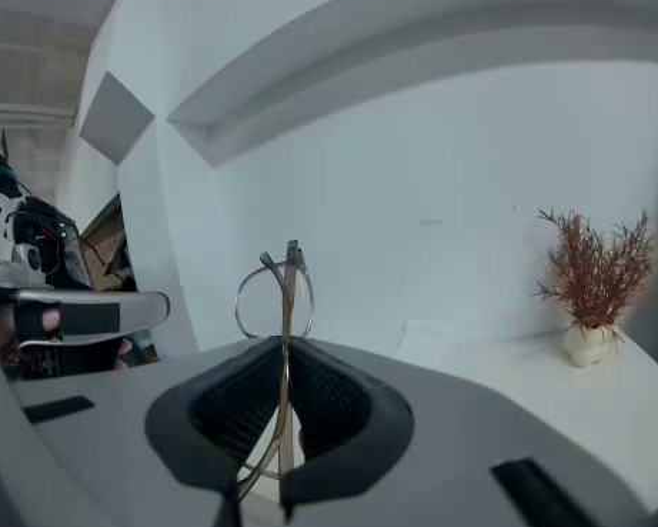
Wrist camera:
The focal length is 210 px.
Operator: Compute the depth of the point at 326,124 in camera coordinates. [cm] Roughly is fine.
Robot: 44
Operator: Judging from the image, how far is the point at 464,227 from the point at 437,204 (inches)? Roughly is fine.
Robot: 3
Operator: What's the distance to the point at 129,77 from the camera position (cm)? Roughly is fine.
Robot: 30
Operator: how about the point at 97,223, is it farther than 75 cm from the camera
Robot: Yes
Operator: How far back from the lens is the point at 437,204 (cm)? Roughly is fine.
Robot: 41
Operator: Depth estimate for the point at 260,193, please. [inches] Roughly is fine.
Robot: 22
